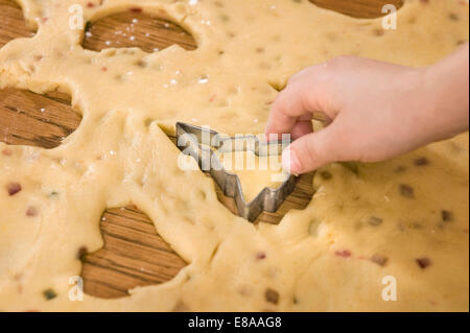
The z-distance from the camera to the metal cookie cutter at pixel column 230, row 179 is 45.9 cm.
